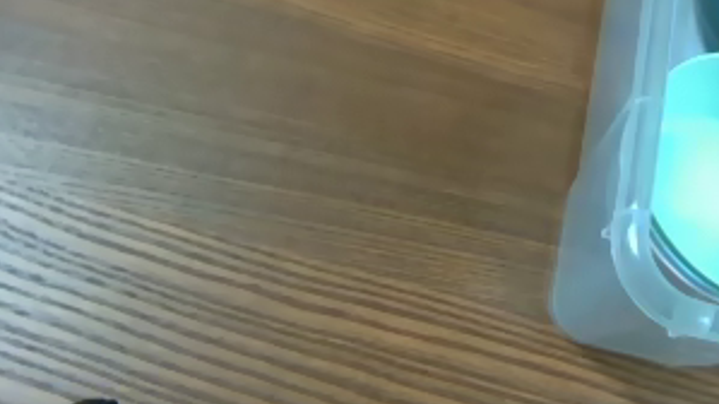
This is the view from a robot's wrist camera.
farther from lens, point x=667, y=265 or point x=51, y=25 - Point x=51, y=25
depth reading for point x=616, y=383 - 35.3 centimetres
3D distance between point x=414, y=10 and point x=131, y=155 - 15.5 centimetres
estimated depth of point x=388, y=8 - 40.7 centimetres
